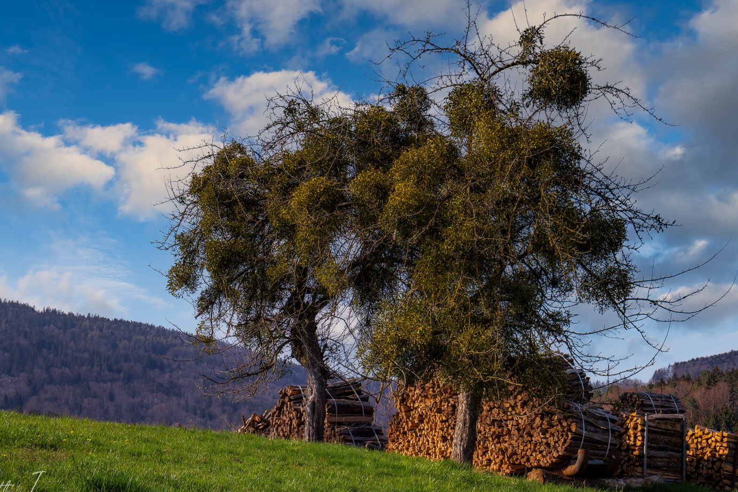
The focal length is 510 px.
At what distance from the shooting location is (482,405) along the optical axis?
42.1 ft

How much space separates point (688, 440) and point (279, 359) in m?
13.4

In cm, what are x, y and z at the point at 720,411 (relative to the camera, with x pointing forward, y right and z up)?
(5338, 3646, -1719)

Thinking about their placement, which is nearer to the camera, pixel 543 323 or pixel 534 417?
pixel 543 323

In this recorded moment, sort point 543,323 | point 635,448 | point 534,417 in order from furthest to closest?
point 635,448 → point 534,417 → point 543,323

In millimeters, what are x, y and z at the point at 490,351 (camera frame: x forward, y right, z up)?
(9413, 2228, -1941)

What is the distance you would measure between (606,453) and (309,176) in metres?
10.2

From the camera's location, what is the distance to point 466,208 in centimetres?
1040

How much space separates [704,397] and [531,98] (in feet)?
251

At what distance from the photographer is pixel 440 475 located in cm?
934

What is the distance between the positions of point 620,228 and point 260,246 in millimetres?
9329

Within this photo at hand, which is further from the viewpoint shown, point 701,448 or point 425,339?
point 701,448

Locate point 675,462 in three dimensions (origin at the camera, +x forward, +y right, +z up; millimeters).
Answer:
(14814, 8874, -6269)

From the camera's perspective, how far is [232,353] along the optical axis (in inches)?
602

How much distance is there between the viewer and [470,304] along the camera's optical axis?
10050 millimetres

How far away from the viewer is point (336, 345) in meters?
14.3

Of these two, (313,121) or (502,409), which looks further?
(313,121)

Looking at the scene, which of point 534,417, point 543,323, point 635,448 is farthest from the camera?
point 635,448

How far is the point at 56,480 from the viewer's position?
18.5 ft

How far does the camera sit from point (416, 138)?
12.8m

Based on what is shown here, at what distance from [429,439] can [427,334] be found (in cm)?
542

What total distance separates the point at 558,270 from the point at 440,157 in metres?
3.45

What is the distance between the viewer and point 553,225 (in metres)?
9.99
